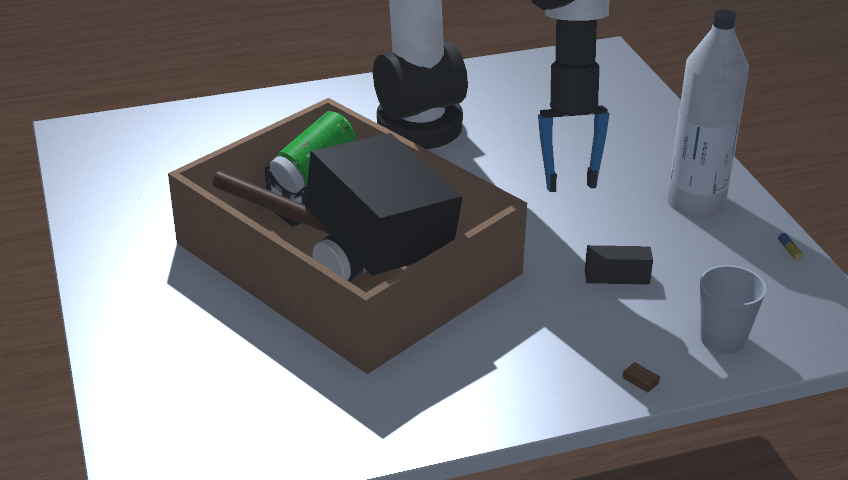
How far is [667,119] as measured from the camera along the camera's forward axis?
2.195 m

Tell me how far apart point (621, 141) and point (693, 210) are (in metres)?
0.228

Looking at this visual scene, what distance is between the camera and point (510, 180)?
2.041m

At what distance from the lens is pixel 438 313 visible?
1735 mm

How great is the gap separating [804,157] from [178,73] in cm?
181.7

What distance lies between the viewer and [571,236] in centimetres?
192.2

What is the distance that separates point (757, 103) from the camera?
380.5 cm

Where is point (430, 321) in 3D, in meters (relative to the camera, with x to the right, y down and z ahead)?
(0.009, 0.107, 1.729)

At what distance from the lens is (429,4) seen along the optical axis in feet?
6.613

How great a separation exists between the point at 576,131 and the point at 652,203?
9.02 inches

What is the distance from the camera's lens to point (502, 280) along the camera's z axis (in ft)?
5.964

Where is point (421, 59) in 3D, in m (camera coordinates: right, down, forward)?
(-0.004, -0.281, 2.053)

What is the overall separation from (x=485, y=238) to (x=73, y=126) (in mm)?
801

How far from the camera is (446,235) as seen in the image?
1733mm

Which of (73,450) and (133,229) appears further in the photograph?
(73,450)

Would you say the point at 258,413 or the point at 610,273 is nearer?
the point at 258,413
